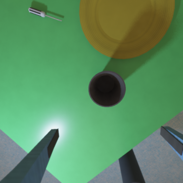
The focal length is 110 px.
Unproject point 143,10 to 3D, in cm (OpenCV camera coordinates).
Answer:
(15.1, -23.3, 32.9)

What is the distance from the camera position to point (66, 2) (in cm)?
34.6

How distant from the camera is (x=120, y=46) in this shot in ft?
1.142

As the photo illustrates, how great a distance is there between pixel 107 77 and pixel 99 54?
7.7 centimetres

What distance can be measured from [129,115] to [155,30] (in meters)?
0.272

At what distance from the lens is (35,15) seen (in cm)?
36.1

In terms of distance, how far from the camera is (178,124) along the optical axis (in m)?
1.005

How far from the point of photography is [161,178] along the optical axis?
44.43 inches

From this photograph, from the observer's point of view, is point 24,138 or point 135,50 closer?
point 135,50

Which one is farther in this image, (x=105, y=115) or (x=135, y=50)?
(x=105, y=115)

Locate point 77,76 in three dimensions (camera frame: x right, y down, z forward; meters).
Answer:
(-0.049, -0.051, 0.388)

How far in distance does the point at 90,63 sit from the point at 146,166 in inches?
48.71

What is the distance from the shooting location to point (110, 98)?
33.0cm

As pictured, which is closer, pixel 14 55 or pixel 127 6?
pixel 127 6

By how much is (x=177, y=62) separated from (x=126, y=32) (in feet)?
0.601

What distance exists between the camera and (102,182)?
1.199m

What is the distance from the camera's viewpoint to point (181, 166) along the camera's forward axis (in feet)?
3.556
